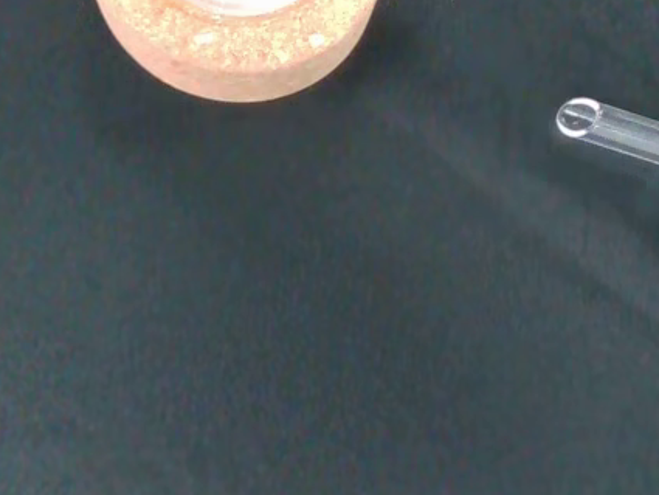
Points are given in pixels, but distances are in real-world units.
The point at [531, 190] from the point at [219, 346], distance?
9.7 centimeters
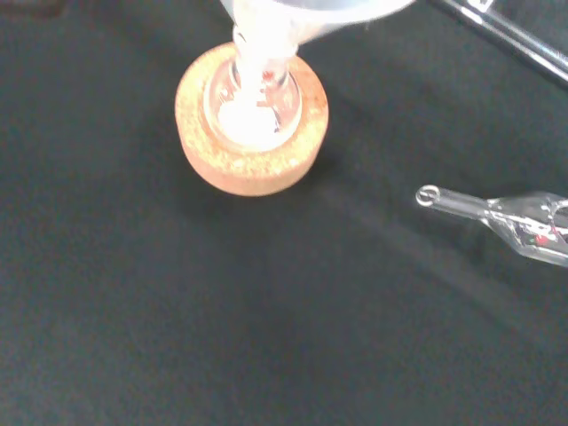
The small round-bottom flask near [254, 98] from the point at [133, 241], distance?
9.9 centimeters
